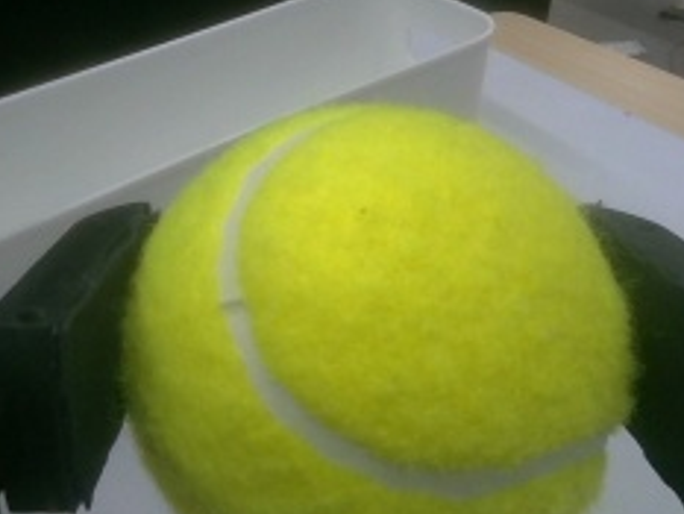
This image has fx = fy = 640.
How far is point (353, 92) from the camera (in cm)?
25.6
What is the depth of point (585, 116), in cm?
40.2
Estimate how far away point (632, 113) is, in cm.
43.4
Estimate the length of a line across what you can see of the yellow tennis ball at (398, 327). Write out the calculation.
Physical span ≈ 6.1 cm
Opposite edges: (127, 327), (626, 327)
Span in pixels = 626 − 127 = 499 px
